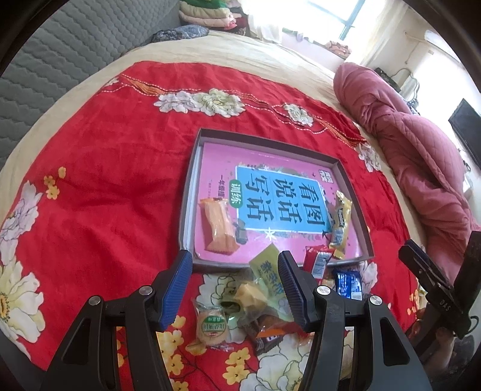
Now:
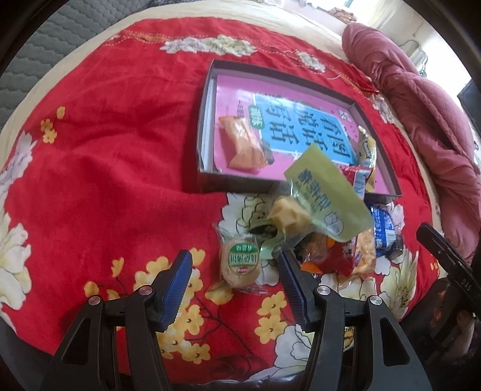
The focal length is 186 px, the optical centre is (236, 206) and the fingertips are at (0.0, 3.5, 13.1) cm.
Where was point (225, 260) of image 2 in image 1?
[199, 327]
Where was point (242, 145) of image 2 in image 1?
[217, 232]
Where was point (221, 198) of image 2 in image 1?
[198, 279]
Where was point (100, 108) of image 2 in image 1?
[98, 176]
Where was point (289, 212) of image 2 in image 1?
[249, 297]
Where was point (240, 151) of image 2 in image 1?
[215, 238]
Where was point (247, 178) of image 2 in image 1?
[219, 266]
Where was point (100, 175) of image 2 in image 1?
[101, 250]
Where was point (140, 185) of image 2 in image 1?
[134, 265]
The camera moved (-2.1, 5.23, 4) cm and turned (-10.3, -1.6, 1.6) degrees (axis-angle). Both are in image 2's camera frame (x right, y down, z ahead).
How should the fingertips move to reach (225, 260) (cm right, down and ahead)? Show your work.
In image 1: (199, 327)
Lens distortion: too large to triangulate
Depth by eye: about 13.5 cm
Right of the camera: about -0.8 cm
Down from the camera: about 4.1 cm
Offset = (right, down, depth) - fingertips = (-0.8, 4.1, 13.5) - (0.0, 3.5, 13.1) = (-0.8, 0.6, 0.4) cm
Between the fingers? yes
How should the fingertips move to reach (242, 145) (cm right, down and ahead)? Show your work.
In image 1: (217, 232)
Lens distortion: small
Without the rotation = (217, 232) rotated by (10.3, 1.6, -1.6) degrees = (223, 199)
Disparity in y = 199 - 145 = 54 px
Pixels from centre = 199 - 206 = -7 px
Depth = (focal length * move down - pixels from centre * move ahead) / disparity = (186 * 5.23 - (-7) * 4) / 54 = (972.78 - (-28)) / 54 = 1000.78 / 54 = 18.5 cm
Right of the camera: about 0.6 cm
Down from the camera: about -6.3 cm
Offset = (right, down, depth) - fingertips = (0.6, -6.3, 18.5) - (0.0, 3.5, 13.1) = (0.6, -9.8, 5.4) cm
Between the fingers? no
